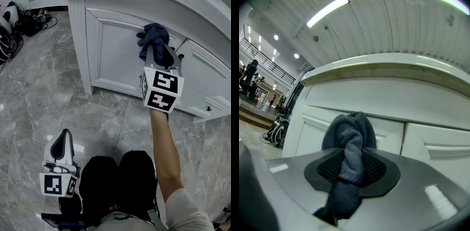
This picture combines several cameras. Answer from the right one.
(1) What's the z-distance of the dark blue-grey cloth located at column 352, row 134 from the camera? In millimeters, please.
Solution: 99 mm.
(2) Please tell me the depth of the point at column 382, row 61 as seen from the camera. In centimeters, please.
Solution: 10.3 cm.
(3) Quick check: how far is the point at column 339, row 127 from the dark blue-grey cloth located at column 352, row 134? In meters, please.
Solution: 0.024 m.
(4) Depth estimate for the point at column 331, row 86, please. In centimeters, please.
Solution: 17.2 cm.
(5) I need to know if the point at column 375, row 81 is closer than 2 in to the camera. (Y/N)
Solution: N.
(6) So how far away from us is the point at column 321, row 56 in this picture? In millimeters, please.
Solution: 1847 mm.
